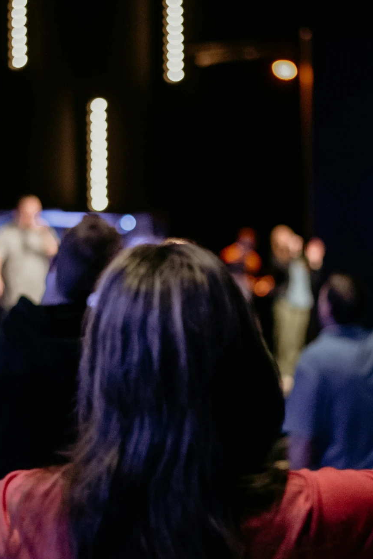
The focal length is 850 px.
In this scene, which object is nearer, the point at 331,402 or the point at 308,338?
the point at 331,402

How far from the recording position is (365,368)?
121 inches

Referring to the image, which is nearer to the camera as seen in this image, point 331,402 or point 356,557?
point 356,557

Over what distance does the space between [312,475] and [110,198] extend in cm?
885

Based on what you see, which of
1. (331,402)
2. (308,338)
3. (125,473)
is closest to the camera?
(125,473)

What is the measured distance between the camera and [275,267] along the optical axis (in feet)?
36.0

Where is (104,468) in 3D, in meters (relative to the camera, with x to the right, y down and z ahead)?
(-0.09, 0.21, 0.95)

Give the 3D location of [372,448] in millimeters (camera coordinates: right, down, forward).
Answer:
(664, 605, 3069)

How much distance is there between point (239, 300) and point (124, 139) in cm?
906

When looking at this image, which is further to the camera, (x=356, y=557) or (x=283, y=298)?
(x=283, y=298)

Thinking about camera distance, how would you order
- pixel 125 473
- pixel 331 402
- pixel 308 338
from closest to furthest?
pixel 125 473
pixel 331 402
pixel 308 338

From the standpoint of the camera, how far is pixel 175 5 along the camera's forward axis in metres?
9.69

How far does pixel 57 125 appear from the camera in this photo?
961 centimetres

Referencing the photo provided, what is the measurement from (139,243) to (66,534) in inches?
14.5

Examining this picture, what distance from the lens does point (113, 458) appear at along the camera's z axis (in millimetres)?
955

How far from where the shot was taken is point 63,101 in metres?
9.61

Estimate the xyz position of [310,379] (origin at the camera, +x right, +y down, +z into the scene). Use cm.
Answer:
(45, 36, 309)

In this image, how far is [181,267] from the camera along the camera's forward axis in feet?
3.29

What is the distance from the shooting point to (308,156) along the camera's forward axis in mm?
8729

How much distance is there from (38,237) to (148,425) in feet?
25.0

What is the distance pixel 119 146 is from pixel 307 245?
258cm

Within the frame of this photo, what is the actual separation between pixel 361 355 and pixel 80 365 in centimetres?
223

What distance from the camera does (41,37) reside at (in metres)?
9.47
